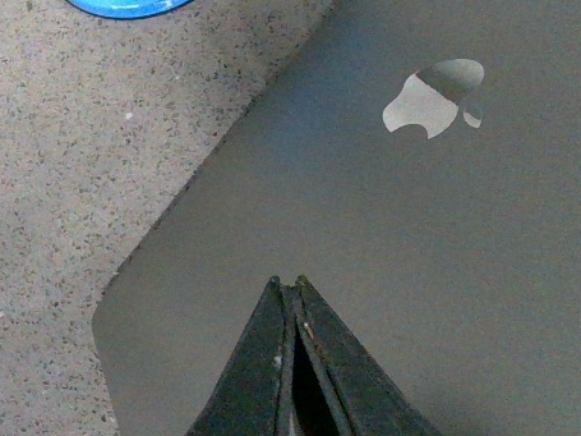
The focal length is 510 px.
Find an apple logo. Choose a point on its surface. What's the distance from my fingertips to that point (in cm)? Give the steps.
Where the fingertips would meet: pixel (279, 295), depth ≈ 10.2 cm
Apple logo: pixel (429, 100), depth ≈ 23.1 cm
Forward = object depth − fingertip depth = 23.1 − 10.2 = 12.9 cm
Right of the fingertips ≈ 8.0 cm
Down from the fingertips ≈ -6.1 cm
Distance = √(forward² + right² + down²) = √(12.9² + 8.0² + (-6.1)²) = 16.4 cm
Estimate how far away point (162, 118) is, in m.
0.268
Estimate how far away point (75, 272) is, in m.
0.258
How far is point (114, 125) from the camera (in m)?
0.273
